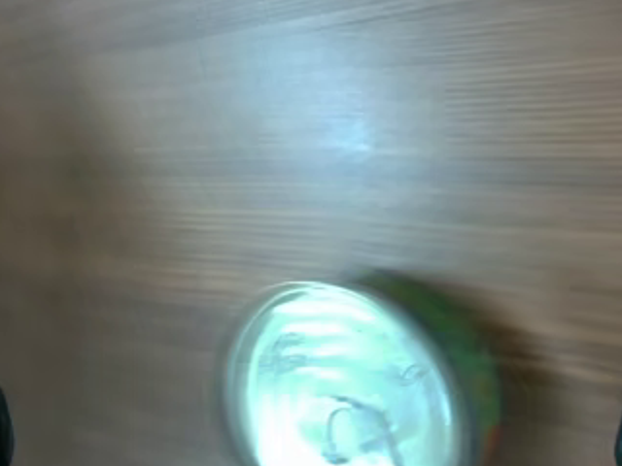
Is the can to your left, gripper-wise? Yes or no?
No.
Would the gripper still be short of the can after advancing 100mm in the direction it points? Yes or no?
No.
